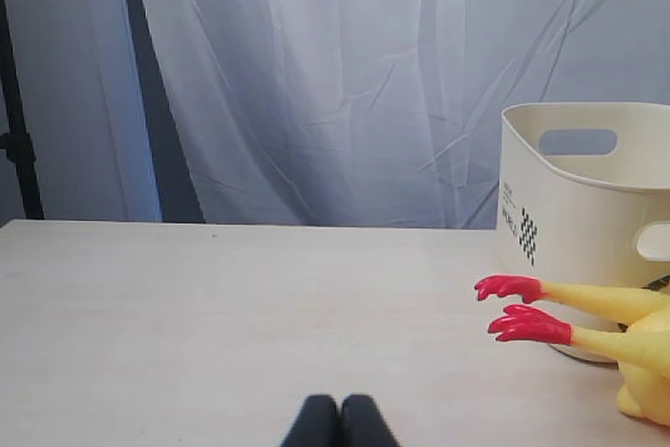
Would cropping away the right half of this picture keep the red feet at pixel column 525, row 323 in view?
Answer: No
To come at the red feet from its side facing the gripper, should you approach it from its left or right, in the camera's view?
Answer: Left
